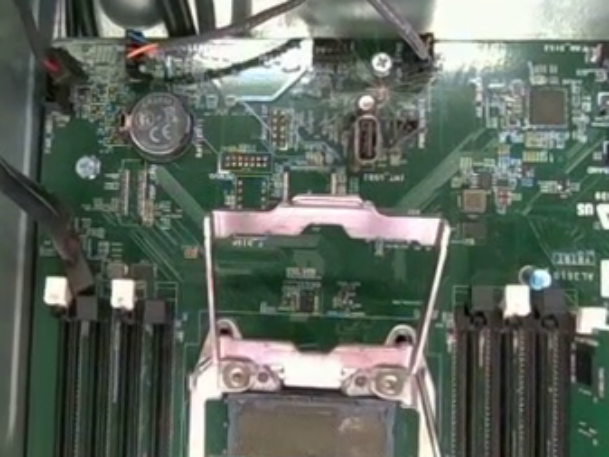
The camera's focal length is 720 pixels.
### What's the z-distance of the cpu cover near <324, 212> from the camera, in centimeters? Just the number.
18.0

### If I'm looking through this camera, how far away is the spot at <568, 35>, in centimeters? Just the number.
25.2

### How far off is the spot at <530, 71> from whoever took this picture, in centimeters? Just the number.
23.7

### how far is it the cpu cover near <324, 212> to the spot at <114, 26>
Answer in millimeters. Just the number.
122

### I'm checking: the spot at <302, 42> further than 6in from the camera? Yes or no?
Yes

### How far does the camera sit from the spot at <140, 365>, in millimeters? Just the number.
224

